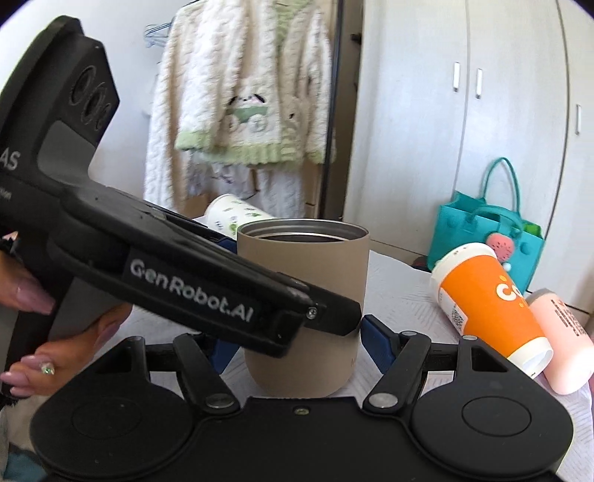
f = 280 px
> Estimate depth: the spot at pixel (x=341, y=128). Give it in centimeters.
Around 102.9 cm.
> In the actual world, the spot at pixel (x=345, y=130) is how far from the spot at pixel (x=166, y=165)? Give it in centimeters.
Around 71.1 cm, point to point.
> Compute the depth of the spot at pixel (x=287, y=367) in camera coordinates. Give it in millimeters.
I'd say 123 mm.
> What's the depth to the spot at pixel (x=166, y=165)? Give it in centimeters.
It's 78.8 cm away.
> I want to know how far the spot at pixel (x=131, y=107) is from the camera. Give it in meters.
Close to 1.030 m.
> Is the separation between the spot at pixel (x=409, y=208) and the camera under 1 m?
yes
